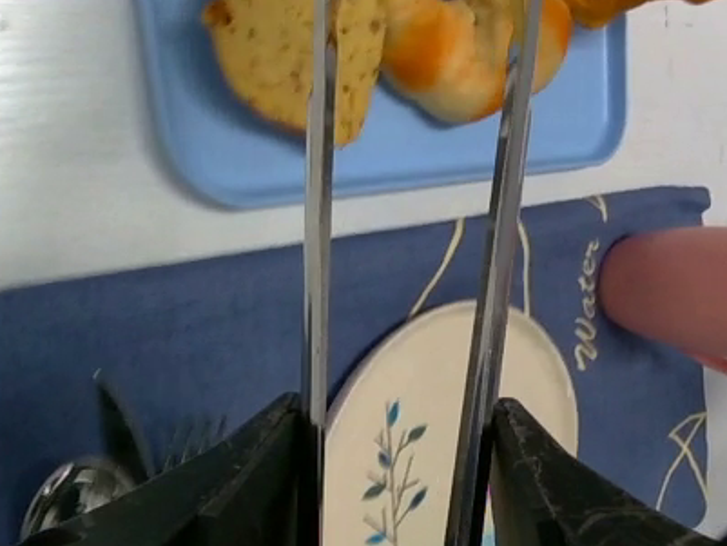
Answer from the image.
> Before grasping, the arm should get the pink cup into the image centre. Should the camera yaw right or left?
Right
> If the camera image were accidentally flipped horizontally once, which side of the gripper would the pink cup be on, right or left?
Left
